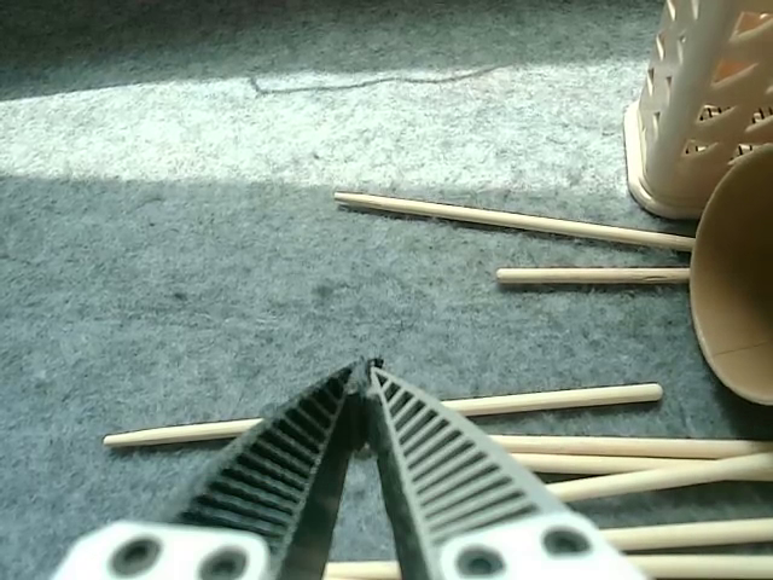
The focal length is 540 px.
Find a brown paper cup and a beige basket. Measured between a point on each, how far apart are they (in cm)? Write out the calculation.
Brown paper cup: pixel (731, 266), depth ≈ 18.9 cm
Beige basket: pixel (702, 114), depth ≈ 18.4 cm
Offset in the image plane ≈ 5.3 cm
Depth offset = 18.9 − 18.4 = 0.5 cm
Distance = √(offset in the image plane² + depth offset²) = √(5.3² + 0.5²) = 5.3 cm
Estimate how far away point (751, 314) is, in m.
0.185
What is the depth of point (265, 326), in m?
0.217
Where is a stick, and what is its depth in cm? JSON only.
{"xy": [358, 199], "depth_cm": 24.3}
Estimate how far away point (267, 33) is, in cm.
33.5
